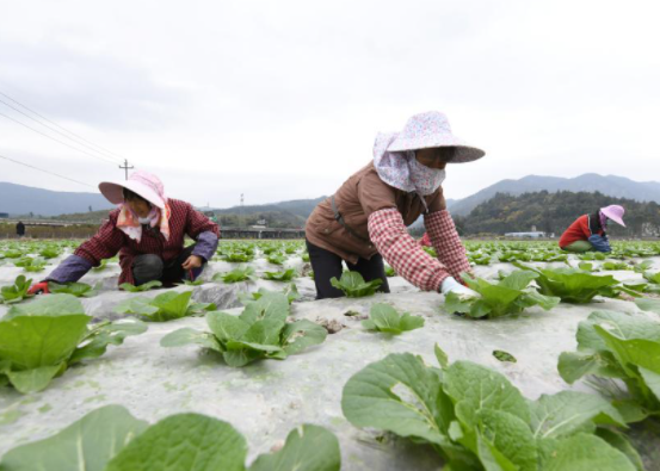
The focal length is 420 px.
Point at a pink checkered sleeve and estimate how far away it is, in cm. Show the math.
Pixel: (405, 251)
Edge pixels: (371, 214), (438, 290)
Size in pixels = √((438 - 371)² + (290 - 214)²) = 101 px
Real size ≈ 33.7 cm
Depth = focal length × real size / size in pixels = 420 × 33.7 / 101 = 140.1 cm
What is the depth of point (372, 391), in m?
0.714
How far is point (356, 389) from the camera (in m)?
0.714
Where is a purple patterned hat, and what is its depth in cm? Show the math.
Pixel: (433, 137)
Edge pixels: (402, 130), (485, 153)
Size in pixels = √((485 - 402)² + (153 - 130)²) = 86 px
Real size ≈ 31.5 cm
Depth = focal length × real size / size in pixels = 420 × 31.5 / 86 = 153.8 cm
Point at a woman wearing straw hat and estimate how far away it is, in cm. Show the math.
Pixel: (142, 236)
Edge pixels: (30, 289), (216, 224)
Size in pixels = √((216 - 30)² + (289 - 224)²) = 197 px
Real size ≈ 106.4 cm
Depth = focal length × real size / size in pixels = 420 × 106.4 / 197 = 226.8 cm
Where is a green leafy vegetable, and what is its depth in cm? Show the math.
Pixel: (253, 333)
Edge pixels: (161, 340), (324, 328)
Size in pixels = √((324 - 161)² + (340 - 328)²) = 163 px
Real size ≈ 38.3 cm
Depth = focal length × real size / size in pixels = 420 × 38.3 / 163 = 98.7 cm
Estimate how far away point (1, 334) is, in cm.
77.5
